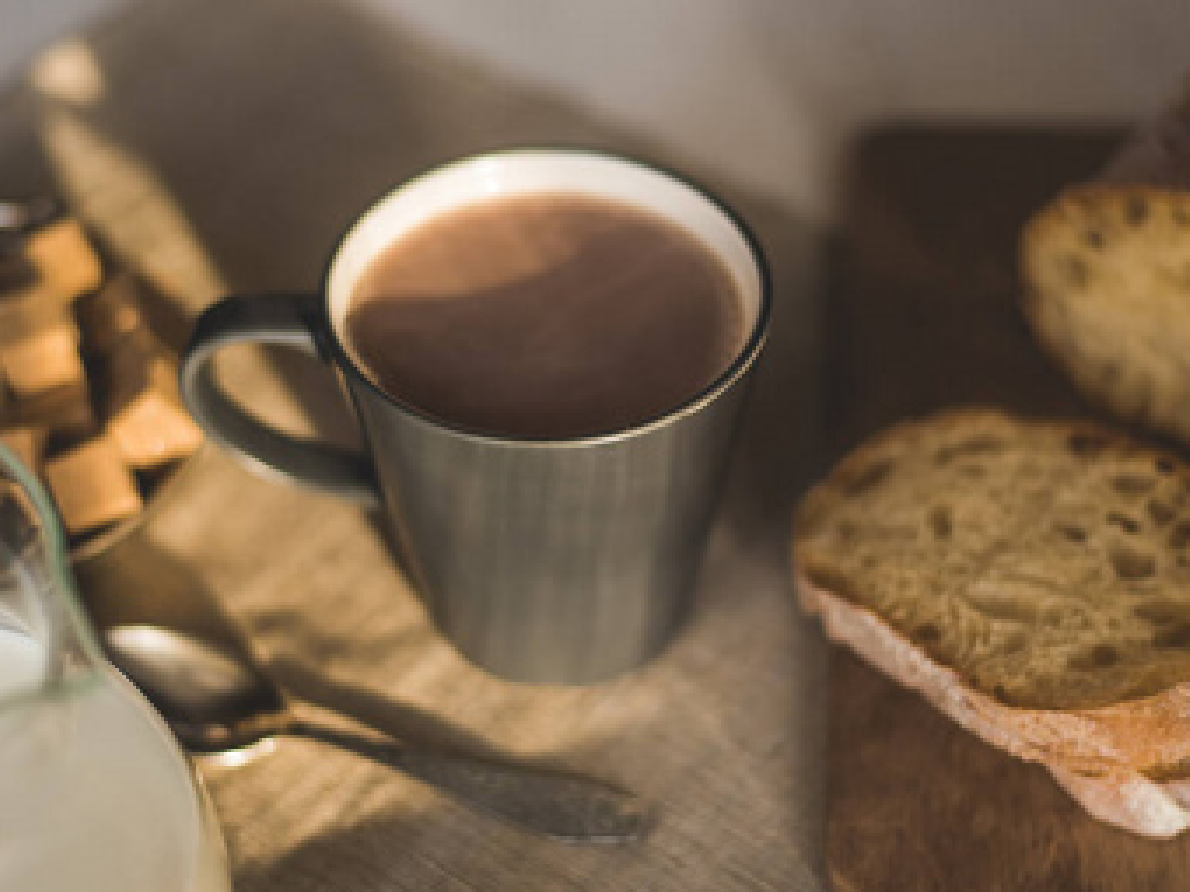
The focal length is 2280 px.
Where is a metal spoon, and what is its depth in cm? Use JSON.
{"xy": [257, 715], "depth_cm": 46.9}
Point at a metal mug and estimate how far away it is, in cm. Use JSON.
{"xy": [498, 494], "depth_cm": 43.1}
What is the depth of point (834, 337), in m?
0.545
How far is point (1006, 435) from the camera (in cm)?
50.4
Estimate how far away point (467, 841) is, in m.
0.455
